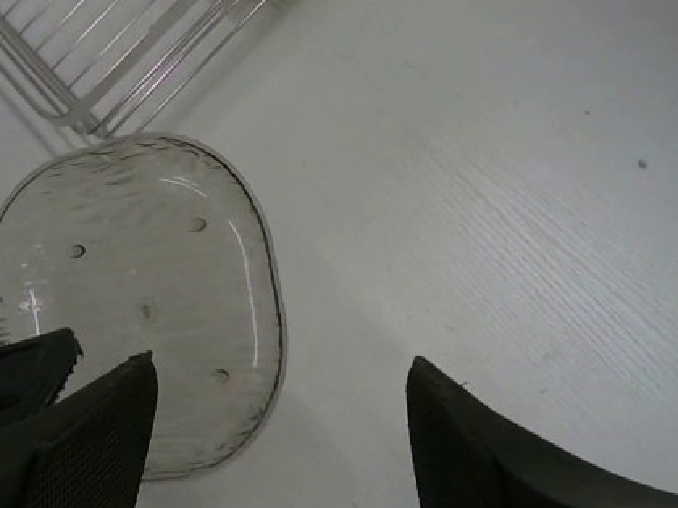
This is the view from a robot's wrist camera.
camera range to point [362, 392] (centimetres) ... 47.3
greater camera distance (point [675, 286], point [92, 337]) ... point [675, 286]
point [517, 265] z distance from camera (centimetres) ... 47.3
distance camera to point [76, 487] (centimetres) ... 9.3
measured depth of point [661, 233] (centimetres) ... 45.8
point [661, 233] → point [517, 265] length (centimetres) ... 10.0
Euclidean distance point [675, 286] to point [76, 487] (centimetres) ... 44.7
